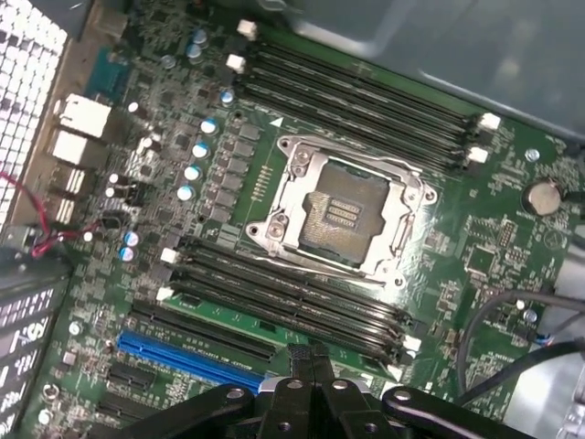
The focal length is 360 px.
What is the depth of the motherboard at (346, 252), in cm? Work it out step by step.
True size ≈ 30.1 cm
Edge pixels: (71, 214), (554, 281)
Size in pixels = √((554 - 71)² + (281 - 214)²) = 488 px
Depth = focal length × true size / size in pixels = 360 × 30.1 / 488 = 22.2 cm
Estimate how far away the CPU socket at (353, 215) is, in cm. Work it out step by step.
True size ≈ 8.5 cm
Edge pixels: (278, 187), (408, 235)
Size in pixels = √((408 - 278)² + (235 - 187)²) = 139 px
Depth = focal length × true size / size in pixels = 360 × 8.5 / 139 = 22.0 cm
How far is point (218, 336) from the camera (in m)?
0.213
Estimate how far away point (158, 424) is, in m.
0.083
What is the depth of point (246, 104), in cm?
21.9
